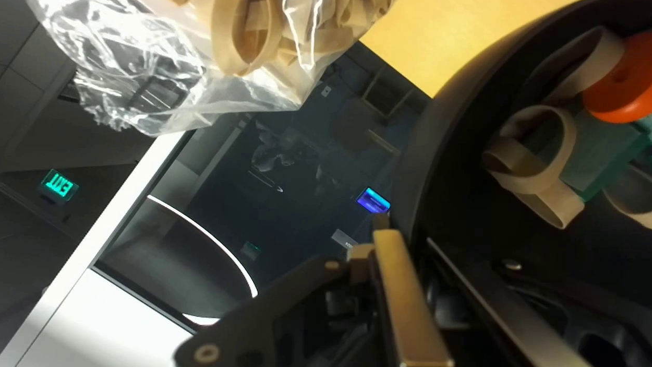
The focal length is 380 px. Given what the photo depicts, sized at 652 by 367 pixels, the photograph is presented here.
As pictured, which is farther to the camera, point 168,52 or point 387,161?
point 387,161

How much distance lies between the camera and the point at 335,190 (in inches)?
132.94

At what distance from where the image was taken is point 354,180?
11.016ft

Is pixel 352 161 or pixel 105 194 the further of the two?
pixel 105 194

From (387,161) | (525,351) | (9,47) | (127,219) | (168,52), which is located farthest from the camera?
(9,47)

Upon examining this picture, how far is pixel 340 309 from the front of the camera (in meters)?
0.113

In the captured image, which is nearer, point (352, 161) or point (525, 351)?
point (525, 351)

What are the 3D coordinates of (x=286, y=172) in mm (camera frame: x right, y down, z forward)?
(-357, -103, 3415)

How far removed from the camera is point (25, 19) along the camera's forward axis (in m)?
3.660

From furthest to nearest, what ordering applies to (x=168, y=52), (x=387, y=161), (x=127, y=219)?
(x=387, y=161), (x=127, y=219), (x=168, y=52)

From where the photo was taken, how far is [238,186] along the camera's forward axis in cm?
347.3

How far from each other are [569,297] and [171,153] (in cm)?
221.9

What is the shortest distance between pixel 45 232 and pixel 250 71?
4.528 m

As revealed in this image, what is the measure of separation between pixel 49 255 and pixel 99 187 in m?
0.778

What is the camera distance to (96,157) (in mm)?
4678

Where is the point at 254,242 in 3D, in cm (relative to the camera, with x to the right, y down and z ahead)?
(-65.2, 53.5, 347.2)

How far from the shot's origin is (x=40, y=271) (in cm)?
332.3

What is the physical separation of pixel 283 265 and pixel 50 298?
175.0 centimetres

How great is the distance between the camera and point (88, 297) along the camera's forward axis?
213.6cm

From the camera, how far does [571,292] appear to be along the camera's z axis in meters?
0.097

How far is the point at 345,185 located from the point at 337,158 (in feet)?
0.787

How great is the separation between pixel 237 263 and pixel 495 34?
337.9 cm

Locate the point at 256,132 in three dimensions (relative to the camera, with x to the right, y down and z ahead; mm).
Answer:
(-627, -460, 3440)
